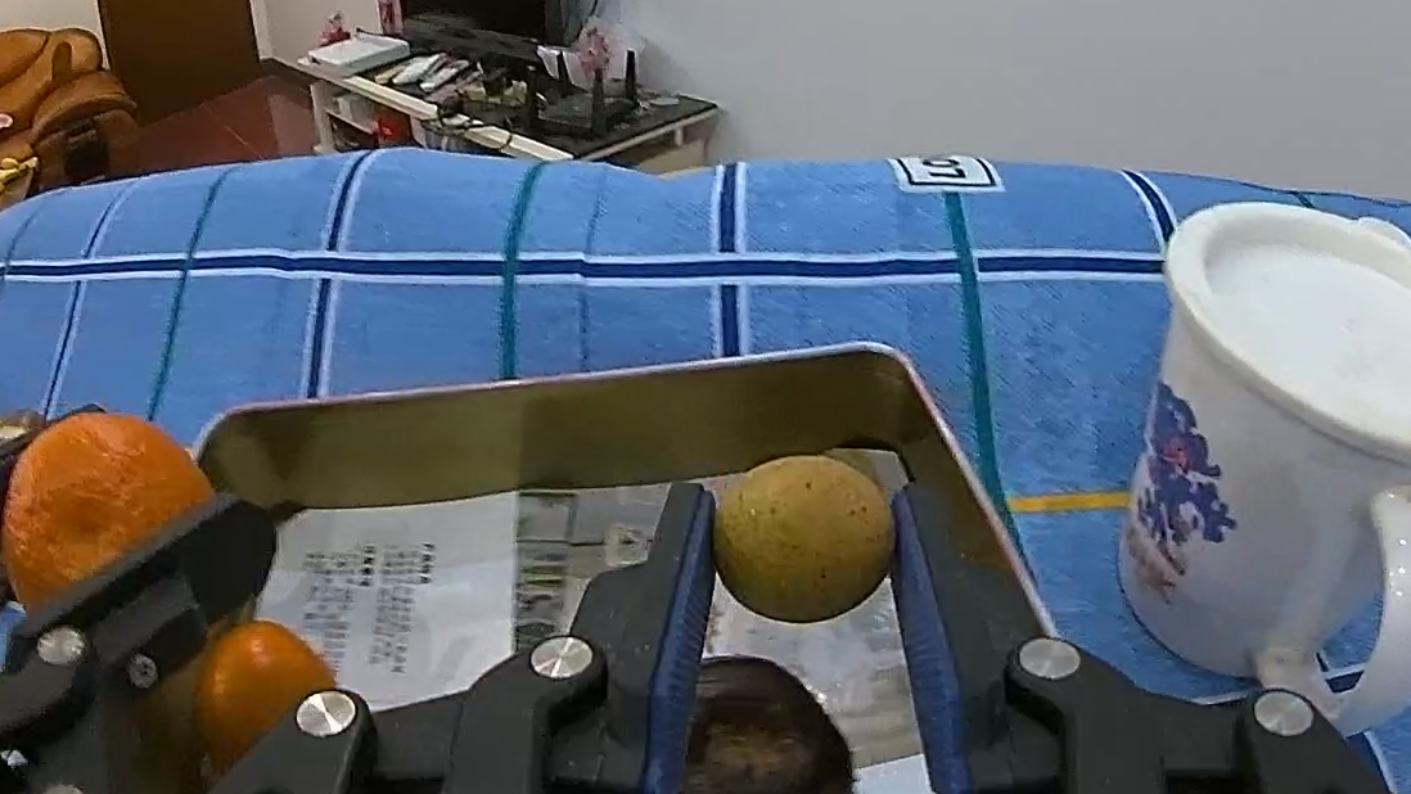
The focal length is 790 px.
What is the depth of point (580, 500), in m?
0.223
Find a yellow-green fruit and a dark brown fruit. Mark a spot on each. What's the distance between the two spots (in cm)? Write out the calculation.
Yellow-green fruit: at (803, 535), depth ≈ 10.6 cm
Dark brown fruit: at (769, 761), depth ≈ 13.3 cm
Gap in the image plane ≈ 5.5 cm
Depth gap = 13.3 - 10.6 = 2.7 cm
Distance = √(gap in the image plane² + depth gap²) = √(5.5² + 2.7²) = 6.1 cm
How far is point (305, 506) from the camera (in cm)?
20.8
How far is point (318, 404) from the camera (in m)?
0.189
